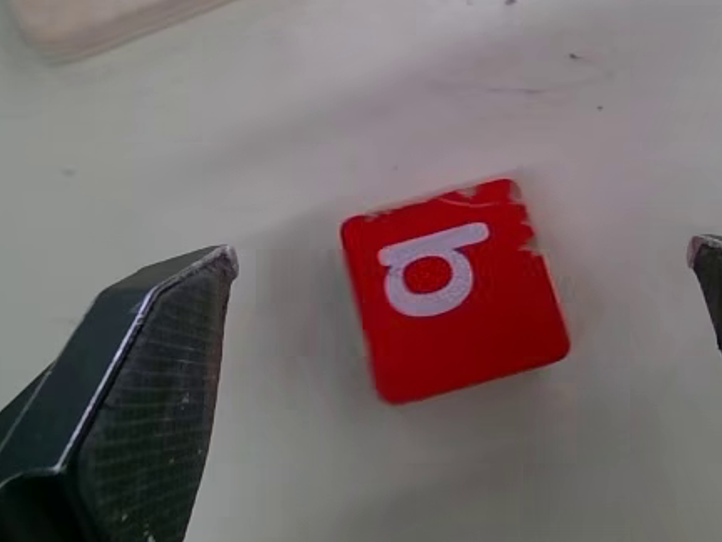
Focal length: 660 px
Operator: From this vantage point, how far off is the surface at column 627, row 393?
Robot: About 4.0 inches.
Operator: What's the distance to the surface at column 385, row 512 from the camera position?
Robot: That's 4.1 inches.
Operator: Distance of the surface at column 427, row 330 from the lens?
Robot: Approximately 4.1 inches.
